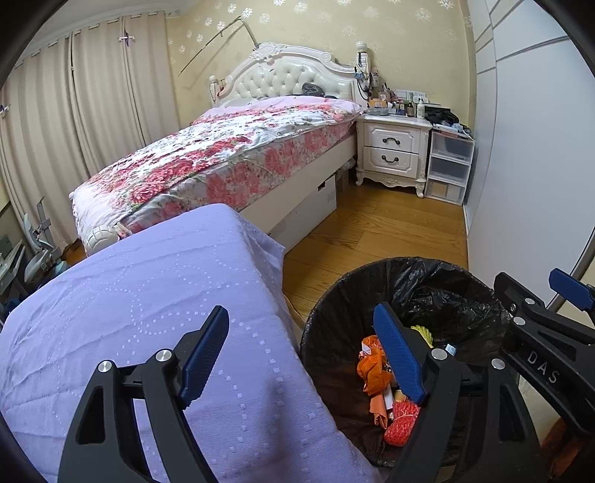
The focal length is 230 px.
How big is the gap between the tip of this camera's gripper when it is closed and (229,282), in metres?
0.098

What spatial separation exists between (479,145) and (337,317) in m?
1.541

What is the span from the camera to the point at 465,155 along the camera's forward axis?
117.0 cm

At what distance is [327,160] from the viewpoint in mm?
1222

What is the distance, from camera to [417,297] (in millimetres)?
280

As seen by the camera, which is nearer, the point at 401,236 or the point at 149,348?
the point at 149,348

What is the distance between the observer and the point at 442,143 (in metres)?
1.218

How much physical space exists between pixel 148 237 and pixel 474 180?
68.06 inches

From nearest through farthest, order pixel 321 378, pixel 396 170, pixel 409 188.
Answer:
pixel 321 378 → pixel 396 170 → pixel 409 188

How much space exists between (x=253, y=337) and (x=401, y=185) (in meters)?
1.665

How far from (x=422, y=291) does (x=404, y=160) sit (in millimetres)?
1407

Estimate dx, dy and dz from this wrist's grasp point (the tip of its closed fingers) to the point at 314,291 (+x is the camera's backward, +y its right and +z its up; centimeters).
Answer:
(-85.3, 5.9, -15.0)

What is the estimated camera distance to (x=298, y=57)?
1524 millimetres

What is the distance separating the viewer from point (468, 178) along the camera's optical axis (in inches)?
48.35

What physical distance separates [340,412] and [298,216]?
1.020 metres

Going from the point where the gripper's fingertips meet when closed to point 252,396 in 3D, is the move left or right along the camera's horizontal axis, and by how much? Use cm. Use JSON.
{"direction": "left", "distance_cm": 3.1}

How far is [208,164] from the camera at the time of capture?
0.611 metres

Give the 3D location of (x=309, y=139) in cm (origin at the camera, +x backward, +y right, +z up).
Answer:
(-100.4, 4.3, 52.8)

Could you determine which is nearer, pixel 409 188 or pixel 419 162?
pixel 419 162

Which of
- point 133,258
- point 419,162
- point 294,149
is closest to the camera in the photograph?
point 133,258

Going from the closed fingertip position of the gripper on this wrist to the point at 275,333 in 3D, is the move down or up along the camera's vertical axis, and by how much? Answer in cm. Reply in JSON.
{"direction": "down", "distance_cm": 2.7}

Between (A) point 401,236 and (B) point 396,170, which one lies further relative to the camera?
(B) point 396,170

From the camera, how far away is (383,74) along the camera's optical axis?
137.4 cm

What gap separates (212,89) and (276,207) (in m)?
2.351

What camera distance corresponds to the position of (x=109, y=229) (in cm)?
36.6

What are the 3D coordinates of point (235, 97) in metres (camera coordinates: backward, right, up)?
(-2.069, -0.736, 1.704)

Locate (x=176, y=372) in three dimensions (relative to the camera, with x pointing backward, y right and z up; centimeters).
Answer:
(-6.5, -4.5, -4.4)
